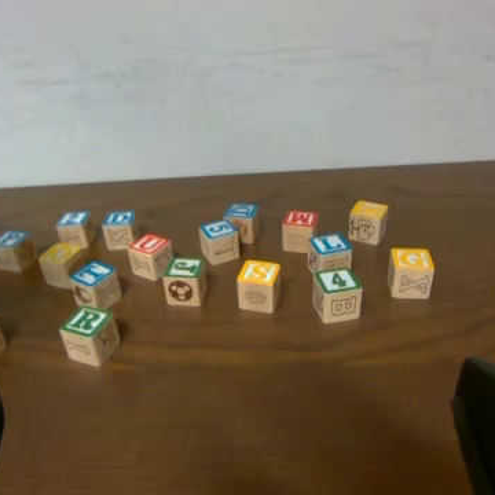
If you traced a finger across the picture starting from its right side, would it hit the cube at x=260, y=272 after the block at x=90, y=334?

No

Which way would you flick the block at x=90, y=334, right or left from the camera's view, to shrink its gap to the cube at x=260, y=272?

Right

